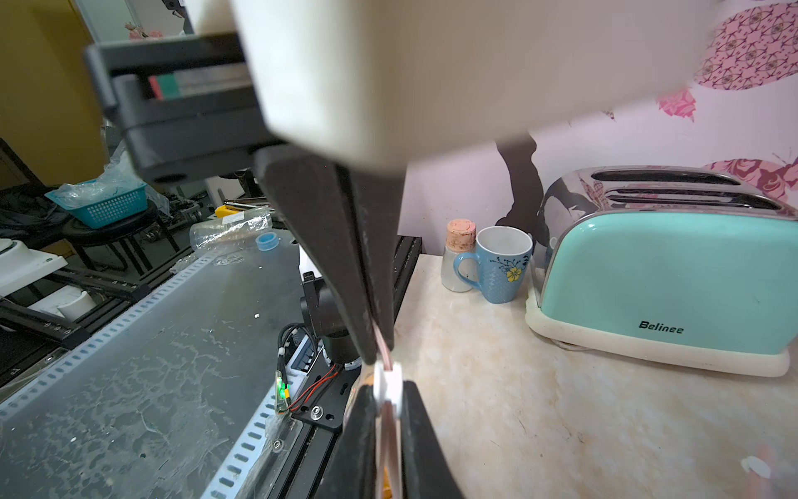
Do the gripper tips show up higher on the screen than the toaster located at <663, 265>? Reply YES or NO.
NO
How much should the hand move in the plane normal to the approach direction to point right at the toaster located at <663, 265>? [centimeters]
right: 30.0 cm, down: 7.3 cm
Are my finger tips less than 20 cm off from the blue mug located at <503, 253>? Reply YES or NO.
NO
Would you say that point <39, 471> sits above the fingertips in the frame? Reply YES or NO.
NO
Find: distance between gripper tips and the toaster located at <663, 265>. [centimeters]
approx. 36.9 cm
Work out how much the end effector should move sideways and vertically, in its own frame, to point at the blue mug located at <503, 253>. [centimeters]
right: 17.9 cm, down: 12.9 cm
